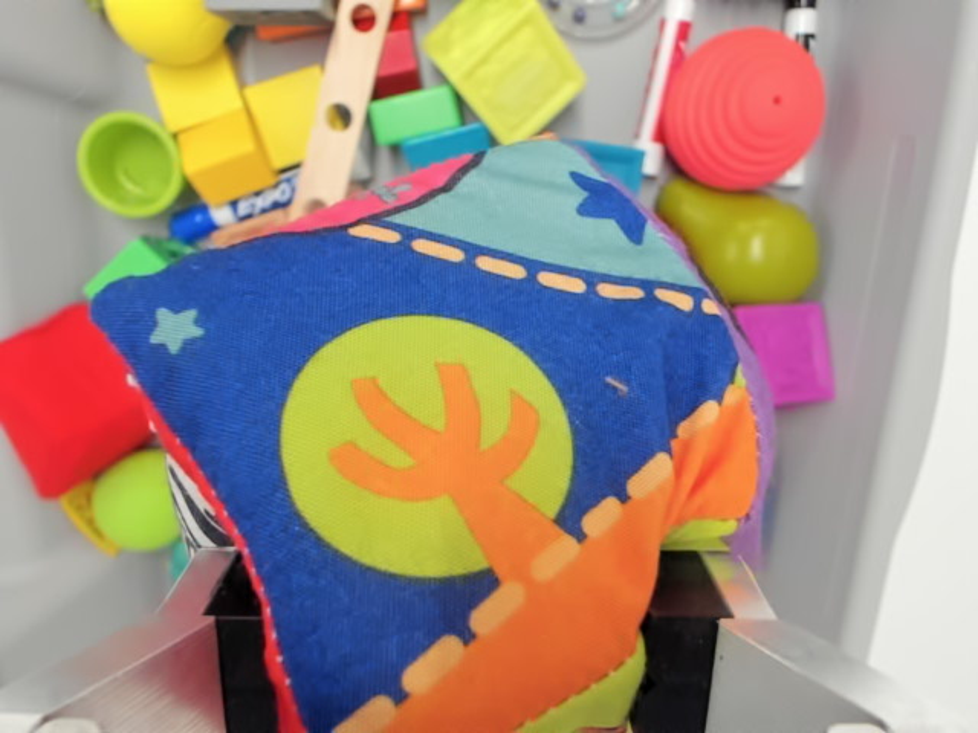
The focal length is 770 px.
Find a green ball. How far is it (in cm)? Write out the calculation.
Location: (133, 512)
Endpoints: (123, 459), (142, 550)
Size in the image = √((142 − 123)² + (550 − 459)²) = 93 px
Actual size ≈ 5.7 cm
Distance from the camera = focal length × actual size / size in the image = 770 × 5.7 / 93 = 47.2 cm
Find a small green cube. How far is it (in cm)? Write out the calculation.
Location: (425, 110)
Endpoints: (372, 125), (457, 104)
Size in the image = √((457 − 372)² + (125 − 104)²) = 88 px
Actual size ≈ 4.6 cm
Distance from the camera = focal length × actual size / size in the image = 770 × 4.6 / 88 = 40.2 cm
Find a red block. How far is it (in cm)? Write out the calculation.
Location: (72, 416)
Endpoints: (27, 329), (103, 469)
Size in the image = √((103 − 27)² + (469 − 329)²) = 159 px
Actual size ≈ 8.9 cm
Distance from the camera = focal length × actual size / size in the image = 770 × 8.9 / 159 = 43.1 cm
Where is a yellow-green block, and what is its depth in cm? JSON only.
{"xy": [497, 49], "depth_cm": 38.1}
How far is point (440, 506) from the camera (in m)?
0.08
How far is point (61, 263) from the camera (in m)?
0.44
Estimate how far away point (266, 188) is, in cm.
44.9
